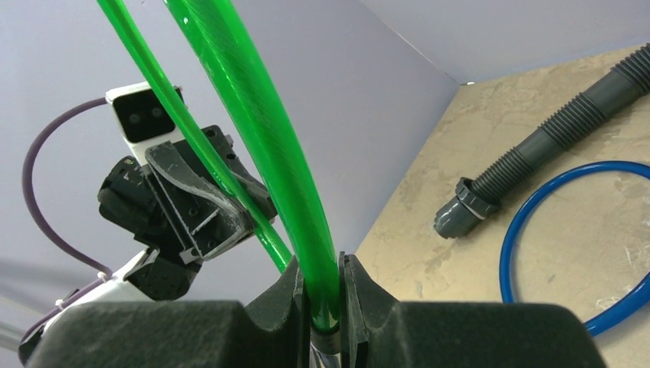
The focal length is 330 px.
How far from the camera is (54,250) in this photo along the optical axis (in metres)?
0.75

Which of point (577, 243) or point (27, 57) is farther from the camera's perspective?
point (27, 57)

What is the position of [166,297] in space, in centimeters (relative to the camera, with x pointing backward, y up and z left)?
(-37.0, -12.2, 18.4)

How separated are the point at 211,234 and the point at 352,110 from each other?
2.028ft

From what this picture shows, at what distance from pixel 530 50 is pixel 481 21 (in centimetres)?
10.0

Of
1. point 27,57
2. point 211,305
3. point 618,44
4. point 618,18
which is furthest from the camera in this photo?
point 27,57

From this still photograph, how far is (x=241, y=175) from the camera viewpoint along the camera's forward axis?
242 mm

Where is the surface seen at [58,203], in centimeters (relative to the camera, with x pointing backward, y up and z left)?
(-74.4, -3.5, 61.6)

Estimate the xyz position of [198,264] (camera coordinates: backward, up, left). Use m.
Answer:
(-0.376, -0.086, 0.150)

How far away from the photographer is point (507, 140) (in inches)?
22.17

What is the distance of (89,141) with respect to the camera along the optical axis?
736 millimetres

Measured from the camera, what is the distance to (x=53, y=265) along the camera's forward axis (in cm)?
75.9

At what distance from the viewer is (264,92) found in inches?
3.28

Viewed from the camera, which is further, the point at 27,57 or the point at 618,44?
the point at 27,57

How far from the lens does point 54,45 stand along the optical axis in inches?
27.21

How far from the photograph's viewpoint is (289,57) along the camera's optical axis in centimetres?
76.7

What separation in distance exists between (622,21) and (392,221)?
0.50 m

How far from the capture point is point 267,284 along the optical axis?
0.84 m

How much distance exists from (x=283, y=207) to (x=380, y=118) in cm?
76.6

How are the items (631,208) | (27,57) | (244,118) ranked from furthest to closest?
(27,57) > (631,208) > (244,118)

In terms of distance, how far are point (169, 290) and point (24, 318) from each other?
0.69 meters

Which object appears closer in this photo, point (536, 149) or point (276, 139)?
point (276, 139)

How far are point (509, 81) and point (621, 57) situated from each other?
8.31 inches
